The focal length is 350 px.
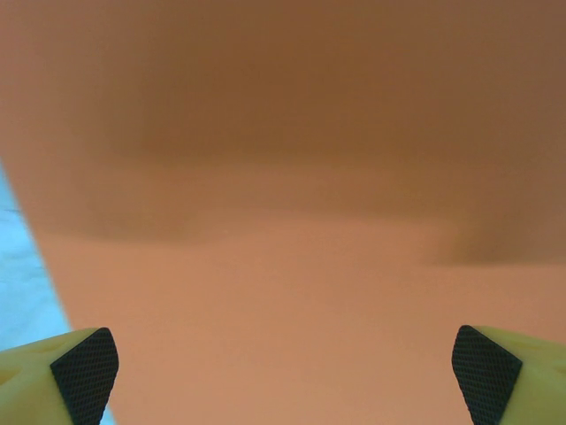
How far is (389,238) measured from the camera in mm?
109

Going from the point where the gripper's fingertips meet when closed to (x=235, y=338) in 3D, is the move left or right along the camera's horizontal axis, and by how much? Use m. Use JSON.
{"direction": "left", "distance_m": 0.018}

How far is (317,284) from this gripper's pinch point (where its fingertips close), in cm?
3.1

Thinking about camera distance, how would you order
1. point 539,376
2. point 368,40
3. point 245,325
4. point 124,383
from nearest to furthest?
point 539,376
point 368,40
point 245,325
point 124,383

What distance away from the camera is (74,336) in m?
0.084

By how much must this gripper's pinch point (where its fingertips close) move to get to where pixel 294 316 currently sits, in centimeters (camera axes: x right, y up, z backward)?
(0.4, -0.2, -3.3)

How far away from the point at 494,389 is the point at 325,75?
0.084 metres

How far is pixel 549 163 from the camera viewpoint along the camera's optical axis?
3.73 inches

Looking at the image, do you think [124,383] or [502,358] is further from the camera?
[124,383]

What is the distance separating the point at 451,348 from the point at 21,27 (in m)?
0.168

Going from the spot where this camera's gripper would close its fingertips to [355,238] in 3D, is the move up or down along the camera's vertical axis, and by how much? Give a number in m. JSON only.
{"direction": "up", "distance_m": 0.027}

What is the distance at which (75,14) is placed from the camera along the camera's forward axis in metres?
0.088

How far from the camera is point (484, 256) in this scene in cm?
10.9

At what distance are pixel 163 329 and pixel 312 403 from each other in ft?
0.228

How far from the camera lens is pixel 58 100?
0.098m

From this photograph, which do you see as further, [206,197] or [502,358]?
[206,197]

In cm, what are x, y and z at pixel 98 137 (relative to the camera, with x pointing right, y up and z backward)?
(-5.3, 2.2, -10.2)

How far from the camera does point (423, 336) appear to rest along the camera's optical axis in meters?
0.125

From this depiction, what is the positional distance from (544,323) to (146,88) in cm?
14.8

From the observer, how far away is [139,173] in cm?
10.6

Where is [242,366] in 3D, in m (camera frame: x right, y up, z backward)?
(-0.014, -0.061, -0.139)

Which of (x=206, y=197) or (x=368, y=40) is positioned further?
(x=206, y=197)

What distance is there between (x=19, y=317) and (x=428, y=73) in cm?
16.8

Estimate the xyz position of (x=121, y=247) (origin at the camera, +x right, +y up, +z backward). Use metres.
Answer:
(-0.054, -0.012, -0.118)

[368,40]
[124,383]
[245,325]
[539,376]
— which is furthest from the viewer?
[124,383]

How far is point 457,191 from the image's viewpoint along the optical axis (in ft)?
0.330

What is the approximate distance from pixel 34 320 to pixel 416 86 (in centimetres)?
16.0
